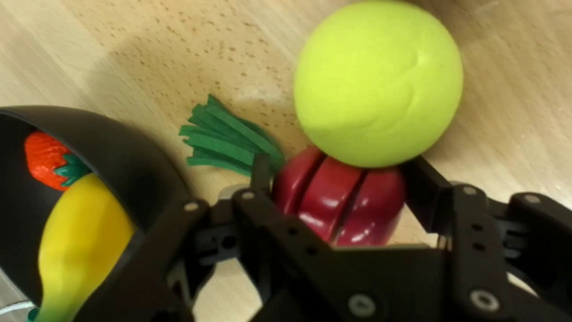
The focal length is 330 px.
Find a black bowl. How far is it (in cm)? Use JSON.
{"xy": [128, 161], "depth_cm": 18.1}
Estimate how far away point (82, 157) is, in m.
0.163
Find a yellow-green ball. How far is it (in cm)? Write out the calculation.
Position in the image: (378, 84)
Endpoints: (295, 79), (461, 88)
Apparent size = sqrt((461 - 295)^2 + (88 - 79)^2) = 166 px
Actual size ≈ 5.9 cm
Distance from the camera = focal length * actual size / apparent size = 330 * 5.9 / 166 = 11.7 cm
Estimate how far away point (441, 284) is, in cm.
7.8
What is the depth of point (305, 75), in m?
0.125
